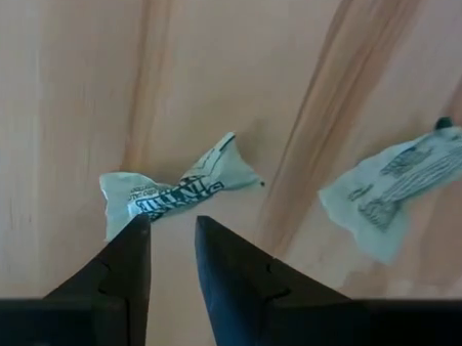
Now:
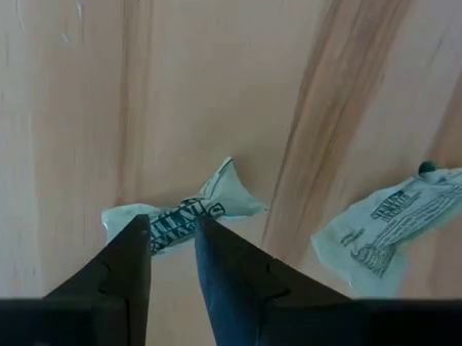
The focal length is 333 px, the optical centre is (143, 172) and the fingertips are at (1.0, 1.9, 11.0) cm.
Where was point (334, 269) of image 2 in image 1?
[340, 223]
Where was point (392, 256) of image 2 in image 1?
[396, 213]
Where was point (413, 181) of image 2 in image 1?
[428, 137]
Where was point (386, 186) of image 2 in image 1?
[400, 142]
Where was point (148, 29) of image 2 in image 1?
out of view
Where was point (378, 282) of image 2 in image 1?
[381, 236]
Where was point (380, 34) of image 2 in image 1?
out of view
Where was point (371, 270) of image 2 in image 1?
[376, 225]
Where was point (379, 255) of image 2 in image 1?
[385, 211]
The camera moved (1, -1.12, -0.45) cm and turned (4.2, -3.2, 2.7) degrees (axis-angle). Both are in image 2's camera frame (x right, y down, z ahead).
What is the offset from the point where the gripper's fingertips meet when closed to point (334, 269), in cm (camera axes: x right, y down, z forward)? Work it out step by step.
In image 1: (340, 223)
Lens distortion: small
With the camera's turn undone = (340, 223) rotated by (-4.2, 3.2, -2.7) degrees = (372, 240)
Disparity in x = 372 - 334 = 38 px
Pixels from centre = 372 - 143 = 229 px
Depth = (focal length * move right - pixels from centre * move ahead) / disparity = (333 * 1 - 229 * (-0.45)) / 38 = (333 - (-103.05)) / 38 = 436.05 / 38 = 11.5 cm
Right of the camera = (x - centre x) * depth / focal length = (334 - 143) * 11.5 / 333 = 6.6 cm
Down from the camera = (y - centre y) * depth / focal length = (269 - 172) * 11.5 / 333 = 3.3 cm
From the fingertips = (right, down, depth) - fingertips = (6.6, 3.3, 11.5) - (1.0, 1.9, 11.0) = (5.6, 1.4, 0.5) cm
Between the fingers? no
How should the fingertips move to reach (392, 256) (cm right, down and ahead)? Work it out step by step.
In image 1: (396, 213)
Lens distortion: small
With the camera's turn undone = (396, 213) rotated by (-4.2, 3.2, -2.7) degrees = (432, 227)
Disparity in x = 432 - 392 = 40 px
Pixels from centre = 432 - 143 = 289 px
Depth = (focal length * move right - pixels from centre * move ahead) / disparity = (333 * 1 - 289 * (-0.45)) / 40 = (333 - (-130.05)) / 40 = 463.05 / 40 = 11.6 cm
Right of the camera = (x - centre x) * depth / focal length = (392 - 143) * 11.6 / 333 = 8.7 cm
Down from the camera = (y - centre y) * depth / focal length = (256 - 172) * 11.6 / 333 = 2.9 cm
From the fingertips = (right, down, depth) - fingertips = (8.7, 2.9, 11.6) - (1.0, 1.9, 11.0) = (7.7, 1.0, 0.6) cm
Between the fingers? no
